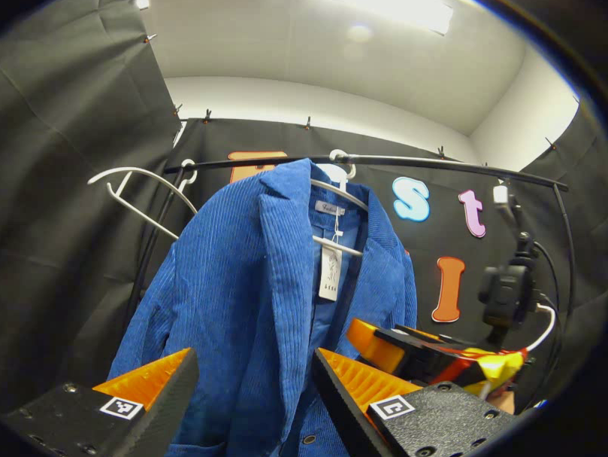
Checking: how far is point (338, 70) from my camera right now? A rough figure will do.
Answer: ~1.64 m
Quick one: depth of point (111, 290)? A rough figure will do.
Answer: ~0.62 m
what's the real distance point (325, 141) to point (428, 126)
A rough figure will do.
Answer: ~1.52 m
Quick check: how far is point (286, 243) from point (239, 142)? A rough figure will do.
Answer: ~1.06 m
